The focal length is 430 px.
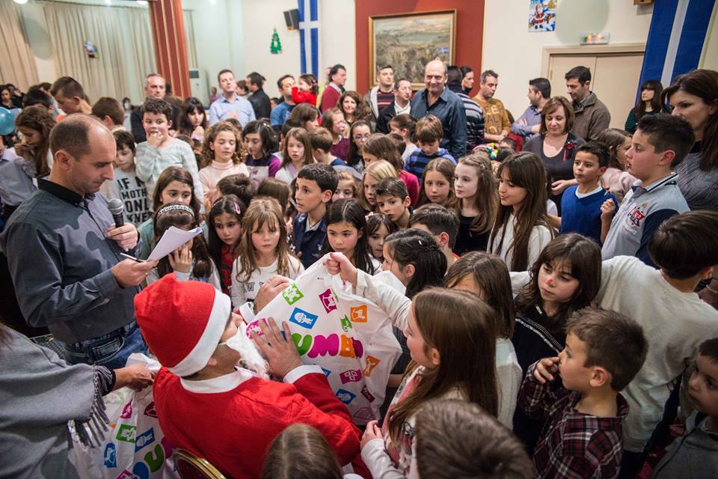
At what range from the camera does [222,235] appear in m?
2.74

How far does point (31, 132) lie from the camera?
11.5 feet

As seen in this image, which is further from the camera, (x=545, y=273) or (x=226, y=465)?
(x=545, y=273)

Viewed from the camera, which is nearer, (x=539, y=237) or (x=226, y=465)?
(x=226, y=465)

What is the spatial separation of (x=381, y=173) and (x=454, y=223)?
90 cm

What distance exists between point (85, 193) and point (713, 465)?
8.83ft

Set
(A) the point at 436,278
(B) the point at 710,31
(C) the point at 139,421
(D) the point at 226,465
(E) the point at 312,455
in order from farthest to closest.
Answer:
(B) the point at 710,31, (A) the point at 436,278, (C) the point at 139,421, (D) the point at 226,465, (E) the point at 312,455

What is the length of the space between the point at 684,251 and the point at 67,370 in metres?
2.18

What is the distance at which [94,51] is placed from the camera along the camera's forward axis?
991cm

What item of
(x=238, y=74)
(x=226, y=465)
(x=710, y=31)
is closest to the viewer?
(x=226, y=465)

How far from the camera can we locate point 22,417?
1.21m

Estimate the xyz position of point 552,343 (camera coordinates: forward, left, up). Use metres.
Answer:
(1.75, -0.79, -0.42)

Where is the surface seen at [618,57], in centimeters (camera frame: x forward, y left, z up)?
(671, -405, 284)

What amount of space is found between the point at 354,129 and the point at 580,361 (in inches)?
144

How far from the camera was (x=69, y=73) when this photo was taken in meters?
9.59

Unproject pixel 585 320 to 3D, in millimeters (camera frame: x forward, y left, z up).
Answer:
(1457, -766, -275)

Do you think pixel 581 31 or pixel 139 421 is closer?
pixel 139 421

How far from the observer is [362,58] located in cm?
946

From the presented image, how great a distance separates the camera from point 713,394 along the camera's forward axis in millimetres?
1472

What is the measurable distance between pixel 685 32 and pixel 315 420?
6.73m

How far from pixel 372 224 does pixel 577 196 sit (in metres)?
1.47

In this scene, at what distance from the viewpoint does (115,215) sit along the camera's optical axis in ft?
6.82

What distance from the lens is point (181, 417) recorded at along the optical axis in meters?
1.41
